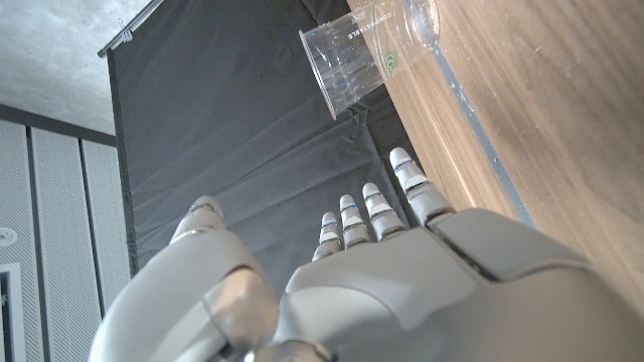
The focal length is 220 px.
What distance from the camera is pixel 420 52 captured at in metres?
0.231

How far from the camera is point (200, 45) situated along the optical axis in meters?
0.748

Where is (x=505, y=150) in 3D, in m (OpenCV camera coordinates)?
(0.160, -0.029, 0.190)

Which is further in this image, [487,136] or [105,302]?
[105,302]

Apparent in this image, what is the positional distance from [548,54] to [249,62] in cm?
68.7

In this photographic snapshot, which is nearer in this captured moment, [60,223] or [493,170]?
[493,170]

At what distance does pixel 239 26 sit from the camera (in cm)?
69.9

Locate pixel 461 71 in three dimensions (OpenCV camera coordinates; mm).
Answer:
(134, -98, 208)

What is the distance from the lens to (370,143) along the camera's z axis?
512 mm

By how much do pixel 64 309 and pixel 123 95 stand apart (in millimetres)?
914

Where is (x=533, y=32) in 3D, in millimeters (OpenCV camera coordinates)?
(123, -80, 127)

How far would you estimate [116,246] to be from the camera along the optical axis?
1.240 meters

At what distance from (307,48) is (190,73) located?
70.2 centimetres

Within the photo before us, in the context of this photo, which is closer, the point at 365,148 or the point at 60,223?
the point at 365,148

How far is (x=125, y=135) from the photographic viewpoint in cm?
80.3

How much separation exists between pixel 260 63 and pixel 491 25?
613 millimetres

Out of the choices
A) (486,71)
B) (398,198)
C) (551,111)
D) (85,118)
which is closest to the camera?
(551,111)

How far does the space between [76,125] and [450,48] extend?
1.888 m

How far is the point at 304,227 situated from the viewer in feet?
1.740

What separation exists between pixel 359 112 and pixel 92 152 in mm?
1645

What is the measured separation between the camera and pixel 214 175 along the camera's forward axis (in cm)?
63.8

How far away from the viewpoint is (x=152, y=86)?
0.798 m

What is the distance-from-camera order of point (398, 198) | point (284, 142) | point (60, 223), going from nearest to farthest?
point (398, 198)
point (284, 142)
point (60, 223)
